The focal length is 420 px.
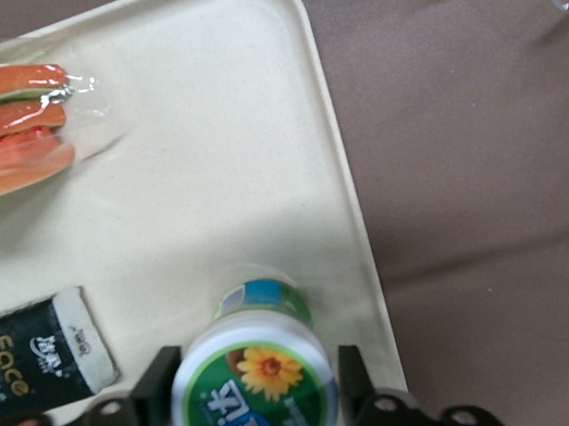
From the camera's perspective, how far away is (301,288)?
8.36 inches

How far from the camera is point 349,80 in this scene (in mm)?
197

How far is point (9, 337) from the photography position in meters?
0.20

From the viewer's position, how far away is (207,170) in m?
0.21

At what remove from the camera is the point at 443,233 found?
202 mm

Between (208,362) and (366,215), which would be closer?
(208,362)

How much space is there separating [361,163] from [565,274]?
0.367 ft

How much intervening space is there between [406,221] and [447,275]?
0.112ft

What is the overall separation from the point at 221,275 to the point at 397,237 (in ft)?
0.30

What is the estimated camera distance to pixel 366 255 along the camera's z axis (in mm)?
204

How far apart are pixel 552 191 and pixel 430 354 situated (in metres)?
0.10

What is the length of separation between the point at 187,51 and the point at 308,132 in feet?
0.23

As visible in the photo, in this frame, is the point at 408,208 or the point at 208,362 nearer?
the point at 208,362

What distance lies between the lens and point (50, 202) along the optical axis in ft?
0.72

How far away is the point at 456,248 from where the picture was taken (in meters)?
0.20

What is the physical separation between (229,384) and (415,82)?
152 mm

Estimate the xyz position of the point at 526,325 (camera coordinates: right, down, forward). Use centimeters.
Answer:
(12.0, 5.6, 20.4)

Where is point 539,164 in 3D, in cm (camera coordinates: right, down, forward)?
(11.9, -2.3, 19.3)

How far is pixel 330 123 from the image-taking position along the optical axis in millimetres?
197

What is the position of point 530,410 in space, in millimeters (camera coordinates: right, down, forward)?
(126, 101, 210)
